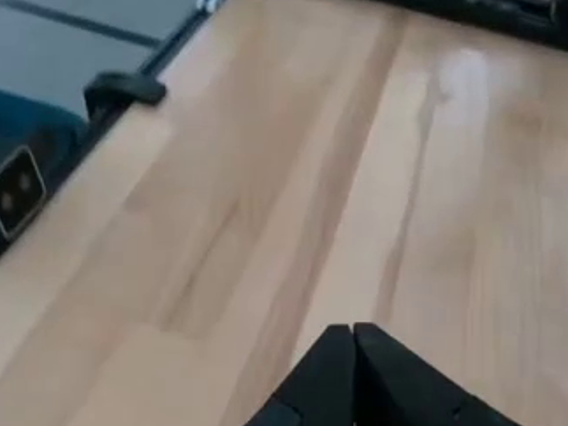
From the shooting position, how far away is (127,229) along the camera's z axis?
0.358 metres

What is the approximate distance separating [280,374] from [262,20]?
1.236ft

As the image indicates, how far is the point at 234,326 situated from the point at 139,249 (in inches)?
3.14

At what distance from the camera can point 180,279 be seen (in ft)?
1.102

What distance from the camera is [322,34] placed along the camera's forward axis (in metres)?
0.554

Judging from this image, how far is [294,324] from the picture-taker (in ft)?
1.055

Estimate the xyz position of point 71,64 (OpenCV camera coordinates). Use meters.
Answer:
(-0.697, -0.484, 1.901)

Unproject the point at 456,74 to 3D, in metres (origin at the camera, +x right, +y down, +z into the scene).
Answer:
(0.159, -0.127, 0.530)

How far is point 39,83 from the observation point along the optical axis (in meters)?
1.815

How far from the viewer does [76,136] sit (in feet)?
1.343

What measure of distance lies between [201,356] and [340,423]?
0.815 ft

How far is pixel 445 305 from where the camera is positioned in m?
0.343

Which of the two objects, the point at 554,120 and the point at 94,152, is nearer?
the point at 94,152

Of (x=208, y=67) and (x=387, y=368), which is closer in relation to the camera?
(x=387, y=368)

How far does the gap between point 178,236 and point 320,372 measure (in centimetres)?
28.8

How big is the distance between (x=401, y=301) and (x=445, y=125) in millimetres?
192

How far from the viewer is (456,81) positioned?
0.521m

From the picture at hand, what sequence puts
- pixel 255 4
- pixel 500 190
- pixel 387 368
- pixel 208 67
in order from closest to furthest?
pixel 387 368, pixel 500 190, pixel 208 67, pixel 255 4

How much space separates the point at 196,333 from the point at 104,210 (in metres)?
0.111

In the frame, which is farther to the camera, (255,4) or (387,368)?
(255,4)

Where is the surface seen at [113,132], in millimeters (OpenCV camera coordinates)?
(-124, -58, 421)

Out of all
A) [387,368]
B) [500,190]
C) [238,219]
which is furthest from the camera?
[500,190]

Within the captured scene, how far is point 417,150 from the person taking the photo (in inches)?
17.52
